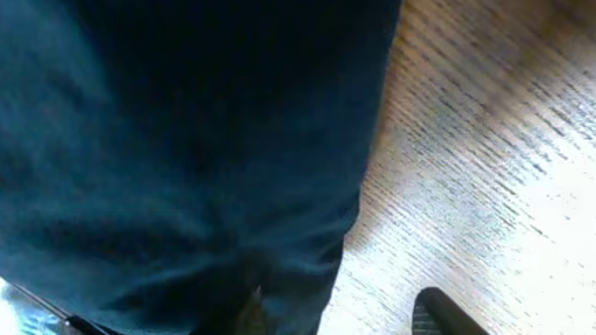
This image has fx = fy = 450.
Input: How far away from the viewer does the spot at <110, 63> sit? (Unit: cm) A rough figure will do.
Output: 10
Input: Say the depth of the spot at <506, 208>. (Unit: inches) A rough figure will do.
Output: 4
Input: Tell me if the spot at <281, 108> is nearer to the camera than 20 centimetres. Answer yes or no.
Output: yes
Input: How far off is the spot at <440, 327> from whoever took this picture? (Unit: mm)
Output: 75
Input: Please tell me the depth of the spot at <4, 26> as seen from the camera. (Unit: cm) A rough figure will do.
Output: 10
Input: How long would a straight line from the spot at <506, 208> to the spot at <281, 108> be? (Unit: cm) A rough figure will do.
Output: 6
